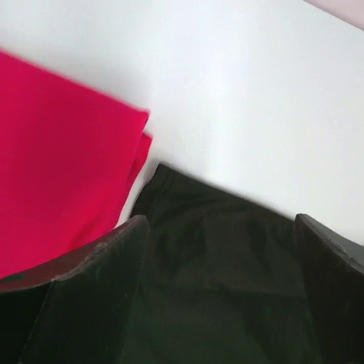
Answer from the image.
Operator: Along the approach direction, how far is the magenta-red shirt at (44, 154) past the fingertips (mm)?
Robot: 84 millimetres
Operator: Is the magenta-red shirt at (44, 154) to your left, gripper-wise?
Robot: Yep
